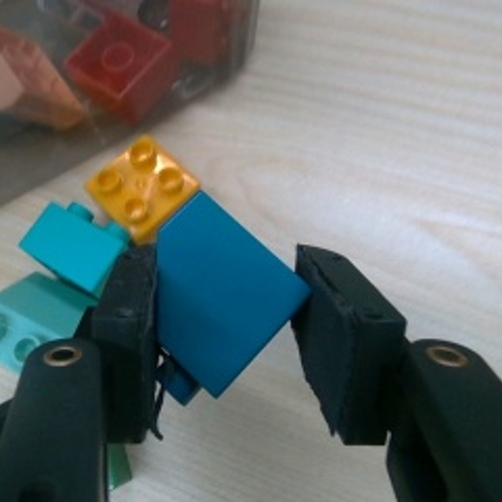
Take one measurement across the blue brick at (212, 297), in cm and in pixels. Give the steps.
Physical size ≈ 2.9 cm
Edges: (158, 248), (265, 345)
Size in the image = √((265 − 158)² + (345 − 248)²) = 144 px
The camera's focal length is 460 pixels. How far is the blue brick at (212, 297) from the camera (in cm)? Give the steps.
Depth = focal length × physical size ÷ size in the image = 460 × 2.9 ÷ 144 = 9.3 cm
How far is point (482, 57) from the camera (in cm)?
19.0
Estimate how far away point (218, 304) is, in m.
0.091
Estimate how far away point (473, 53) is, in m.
0.191
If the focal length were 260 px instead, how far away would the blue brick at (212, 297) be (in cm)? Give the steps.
Depth = focal length × physical size ÷ size in the image = 260 × 2.9 ÷ 144 = 5.2 cm
